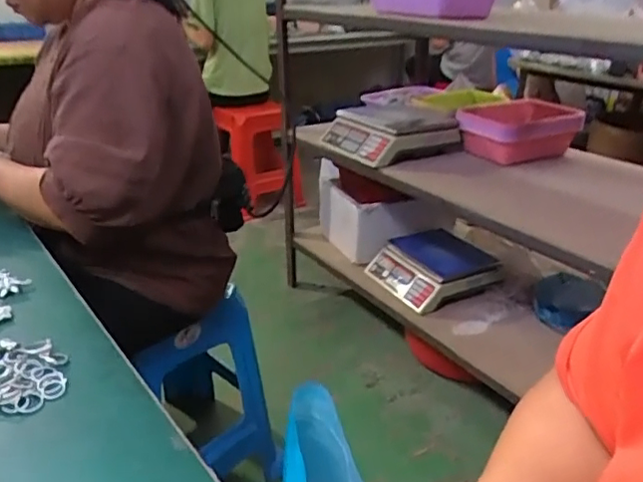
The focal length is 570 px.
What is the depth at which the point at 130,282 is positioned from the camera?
89.5 centimetres

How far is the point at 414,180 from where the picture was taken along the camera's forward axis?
1.23 meters

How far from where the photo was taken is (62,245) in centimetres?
87.1

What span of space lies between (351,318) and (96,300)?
2.929ft

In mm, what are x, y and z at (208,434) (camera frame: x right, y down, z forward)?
(-306, 527, 1538)

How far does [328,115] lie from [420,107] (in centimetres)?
110.2

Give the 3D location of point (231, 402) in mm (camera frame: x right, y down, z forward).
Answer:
(-241, 435, 1518)

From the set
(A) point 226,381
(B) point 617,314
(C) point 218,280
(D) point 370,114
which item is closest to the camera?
(B) point 617,314

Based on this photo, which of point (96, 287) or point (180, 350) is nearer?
point (96, 287)

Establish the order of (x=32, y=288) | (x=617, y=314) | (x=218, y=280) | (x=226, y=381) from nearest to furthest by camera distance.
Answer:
(x=617, y=314) → (x=32, y=288) → (x=218, y=280) → (x=226, y=381)

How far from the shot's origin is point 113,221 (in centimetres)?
77.0

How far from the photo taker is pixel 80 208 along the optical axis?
0.74 m

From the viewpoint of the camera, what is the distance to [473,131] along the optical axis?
4.155 feet

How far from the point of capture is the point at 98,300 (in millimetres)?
924

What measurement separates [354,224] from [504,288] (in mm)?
461

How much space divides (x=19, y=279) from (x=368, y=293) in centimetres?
114.2

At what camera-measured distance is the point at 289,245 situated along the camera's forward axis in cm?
182.8

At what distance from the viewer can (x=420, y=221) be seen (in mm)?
1578

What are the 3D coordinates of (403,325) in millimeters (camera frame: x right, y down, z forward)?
(228, 235, 1577)

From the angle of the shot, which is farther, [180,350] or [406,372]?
[406,372]

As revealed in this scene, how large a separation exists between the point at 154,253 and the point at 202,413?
0.82 metres

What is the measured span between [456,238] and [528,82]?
61.7cm

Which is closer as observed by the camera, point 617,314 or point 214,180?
point 617,314
